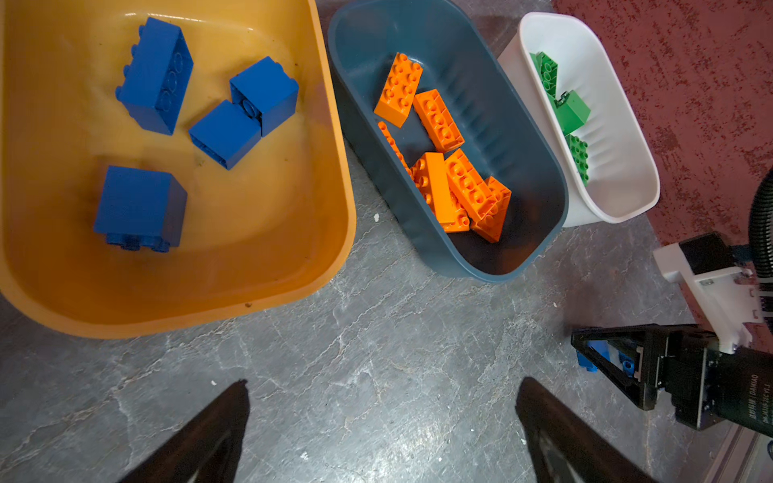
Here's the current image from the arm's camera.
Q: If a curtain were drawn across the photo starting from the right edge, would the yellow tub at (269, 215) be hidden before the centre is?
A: no
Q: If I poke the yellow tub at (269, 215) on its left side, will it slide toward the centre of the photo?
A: yes
